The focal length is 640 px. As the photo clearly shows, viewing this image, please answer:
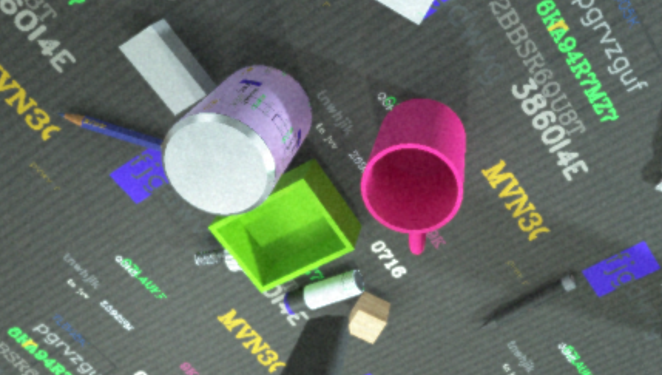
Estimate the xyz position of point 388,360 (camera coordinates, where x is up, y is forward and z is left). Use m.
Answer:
(-0.167, 0.626, -0.057)

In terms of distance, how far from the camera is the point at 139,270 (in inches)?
24.87

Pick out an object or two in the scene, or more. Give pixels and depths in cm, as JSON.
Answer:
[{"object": "block", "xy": [168, 67], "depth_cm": 50.5}, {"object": "tray", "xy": [290, 229], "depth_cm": 57.4}, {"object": "mug", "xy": [415, 175], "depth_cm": 52.3}, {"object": "can", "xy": [238, 141], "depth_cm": 42.0}]

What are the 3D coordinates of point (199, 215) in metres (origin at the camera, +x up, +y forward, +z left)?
(-0.023, 0.589, 0.109)

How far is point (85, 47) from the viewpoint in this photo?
536 millimetres

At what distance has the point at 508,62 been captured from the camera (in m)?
0.47

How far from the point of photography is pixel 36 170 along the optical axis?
1.971 ft

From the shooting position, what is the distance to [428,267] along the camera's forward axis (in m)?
0.57

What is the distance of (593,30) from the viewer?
441 mm

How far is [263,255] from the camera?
58.6cm

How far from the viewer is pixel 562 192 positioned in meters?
0.51

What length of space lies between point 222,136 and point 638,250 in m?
0.35
